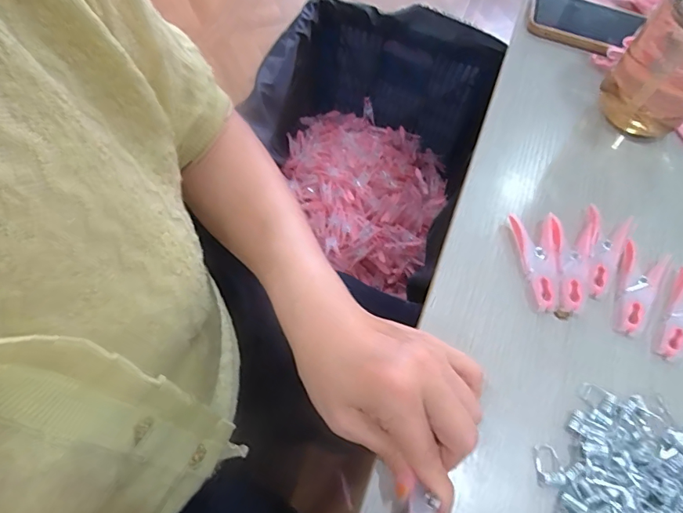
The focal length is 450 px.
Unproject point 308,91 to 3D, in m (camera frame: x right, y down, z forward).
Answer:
(-0.081, -0.428, 1.183)

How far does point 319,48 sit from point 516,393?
101.7cm

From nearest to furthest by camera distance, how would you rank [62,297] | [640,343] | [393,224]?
[62,297]
[640,343]
[393,224]

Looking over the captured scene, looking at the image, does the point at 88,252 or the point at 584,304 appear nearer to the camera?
the point at 88,252

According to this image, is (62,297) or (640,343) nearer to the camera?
(62,297)

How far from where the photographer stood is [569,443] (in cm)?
27.2

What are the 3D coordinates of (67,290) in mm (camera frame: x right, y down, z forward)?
(-114, 14, 202)

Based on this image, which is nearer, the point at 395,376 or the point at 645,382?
the point at 395,376

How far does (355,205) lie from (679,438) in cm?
73.5

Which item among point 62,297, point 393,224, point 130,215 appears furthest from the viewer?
point 393,224

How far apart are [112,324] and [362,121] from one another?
3.532 ft

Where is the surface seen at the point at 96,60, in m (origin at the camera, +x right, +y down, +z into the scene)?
(-0.109, -0.088, 0.214)

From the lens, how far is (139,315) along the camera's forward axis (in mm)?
240

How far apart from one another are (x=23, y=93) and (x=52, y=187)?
0.035 m

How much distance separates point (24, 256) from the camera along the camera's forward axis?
18.3 centimetres

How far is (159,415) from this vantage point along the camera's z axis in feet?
0.892

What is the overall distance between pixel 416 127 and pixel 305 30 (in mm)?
382

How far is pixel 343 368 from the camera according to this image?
25.0cm

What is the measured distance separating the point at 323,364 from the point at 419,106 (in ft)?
3.344

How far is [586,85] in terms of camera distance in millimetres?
441

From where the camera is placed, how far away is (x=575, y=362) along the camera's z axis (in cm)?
29.9

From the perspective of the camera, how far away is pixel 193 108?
31.8cm

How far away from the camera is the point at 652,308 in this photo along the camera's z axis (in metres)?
0.313
